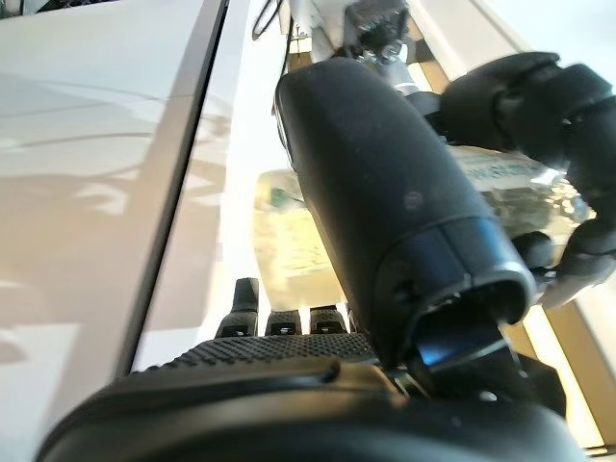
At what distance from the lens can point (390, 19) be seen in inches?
7.15

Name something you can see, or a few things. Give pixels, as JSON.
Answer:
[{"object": "bottle", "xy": [294, 240]}]

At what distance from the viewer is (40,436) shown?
201 mm

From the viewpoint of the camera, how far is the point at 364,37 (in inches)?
7.33
